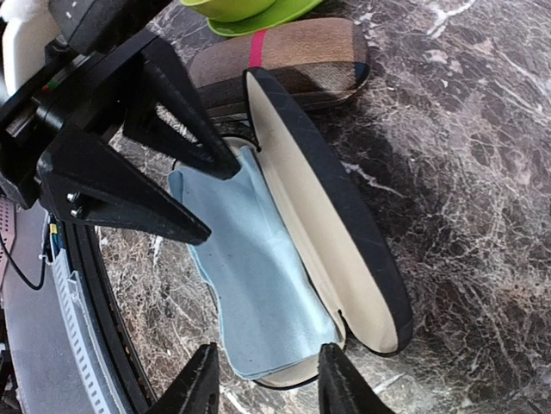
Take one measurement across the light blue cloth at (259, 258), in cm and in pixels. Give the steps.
True size ≈ 5.4 cm
Endpoints: (203, 279), (293, 246)
Apparent size = sqrt((293 - 203)^2 + (279 - 246)^2) = 96 px
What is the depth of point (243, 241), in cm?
17.4
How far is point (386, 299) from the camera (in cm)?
9.5
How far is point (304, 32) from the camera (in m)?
0.16
